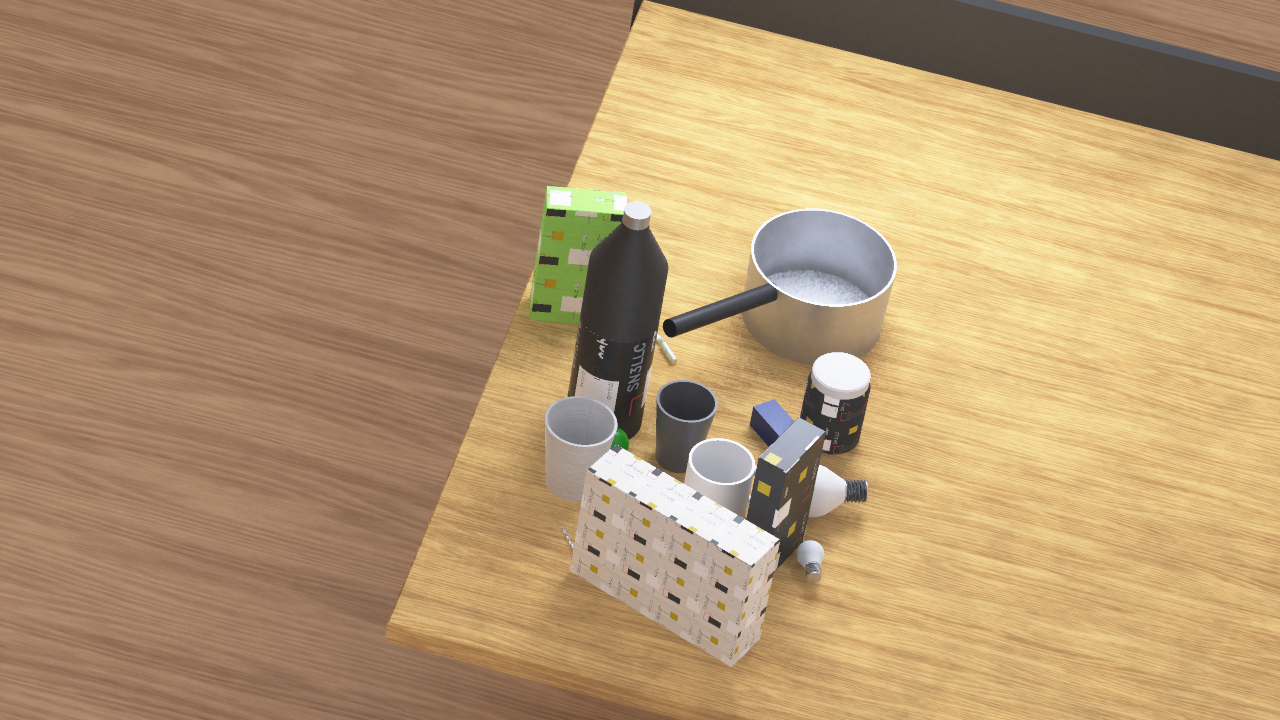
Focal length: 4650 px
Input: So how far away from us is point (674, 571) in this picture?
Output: About 16.3 ft
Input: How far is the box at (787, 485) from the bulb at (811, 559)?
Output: About 0.4 ft
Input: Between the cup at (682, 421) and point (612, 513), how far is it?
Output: About 0.7 ft
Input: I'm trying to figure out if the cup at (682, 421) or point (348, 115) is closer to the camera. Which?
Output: The cup at (682, 421)
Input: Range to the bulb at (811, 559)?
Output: About 16.7 ft
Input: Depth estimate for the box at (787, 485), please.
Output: About 16.4 ft
